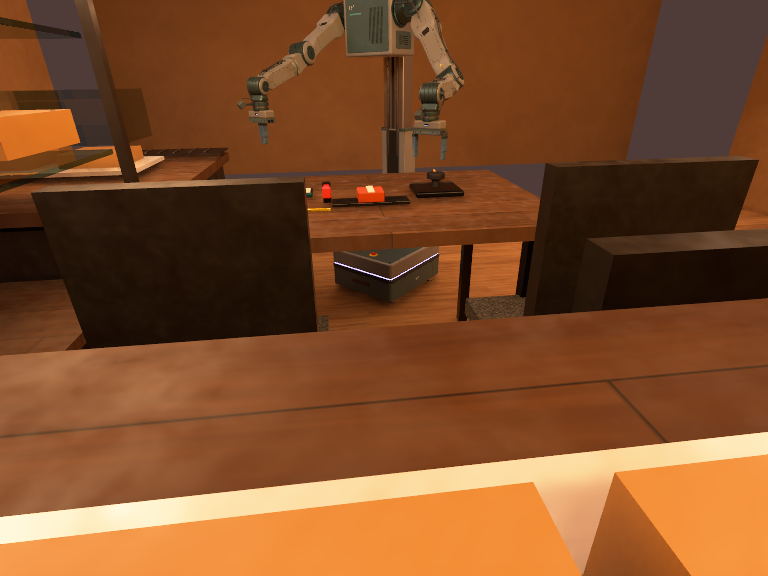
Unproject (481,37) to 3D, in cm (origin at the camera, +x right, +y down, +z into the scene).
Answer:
(127.9, -328.6, 563.7)

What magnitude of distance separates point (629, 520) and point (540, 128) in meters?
6.95

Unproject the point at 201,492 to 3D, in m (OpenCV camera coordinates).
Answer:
(-0.081, 0.090, 0.190)

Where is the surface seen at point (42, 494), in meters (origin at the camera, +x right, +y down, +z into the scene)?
(-0.151, 0.091, 0.190)

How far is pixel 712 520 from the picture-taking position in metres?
0.09

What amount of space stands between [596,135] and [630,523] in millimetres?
7387

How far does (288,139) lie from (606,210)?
18.427 feet

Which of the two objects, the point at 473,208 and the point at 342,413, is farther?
the point at 473,208

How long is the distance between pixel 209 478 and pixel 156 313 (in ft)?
2.35

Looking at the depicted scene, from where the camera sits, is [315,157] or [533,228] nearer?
[533,228]

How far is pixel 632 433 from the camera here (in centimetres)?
21.8

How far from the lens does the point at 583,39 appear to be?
579.9 cm

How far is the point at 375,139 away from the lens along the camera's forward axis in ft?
19.77

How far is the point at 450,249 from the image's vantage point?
10.643 feet

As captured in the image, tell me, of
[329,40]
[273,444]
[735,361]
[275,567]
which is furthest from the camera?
[329,40]

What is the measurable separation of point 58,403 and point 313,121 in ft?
20.00

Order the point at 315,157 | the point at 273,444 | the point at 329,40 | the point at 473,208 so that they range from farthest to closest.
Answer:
the point at 315,157 → the point at 329,40 → the point at 473,208 → the point at 273,444

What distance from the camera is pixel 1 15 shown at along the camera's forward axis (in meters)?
2.83

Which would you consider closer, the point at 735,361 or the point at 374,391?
the point at 374,391

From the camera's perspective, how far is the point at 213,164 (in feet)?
6.17

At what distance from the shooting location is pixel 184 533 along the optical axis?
0.289ft

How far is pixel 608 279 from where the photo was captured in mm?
435

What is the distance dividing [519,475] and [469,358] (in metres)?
0.11
